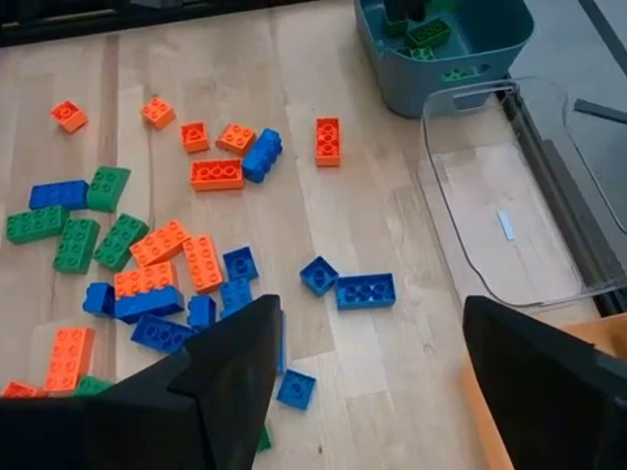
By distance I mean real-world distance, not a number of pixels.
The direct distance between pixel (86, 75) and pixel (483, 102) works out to 57.7 cm.
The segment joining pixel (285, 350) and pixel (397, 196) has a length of 23.3 cm.
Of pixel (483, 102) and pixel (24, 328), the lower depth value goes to pixel (24, 328).
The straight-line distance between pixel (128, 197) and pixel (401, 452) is 43.8 cm.
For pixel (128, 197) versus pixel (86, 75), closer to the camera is pixel (128, 197).
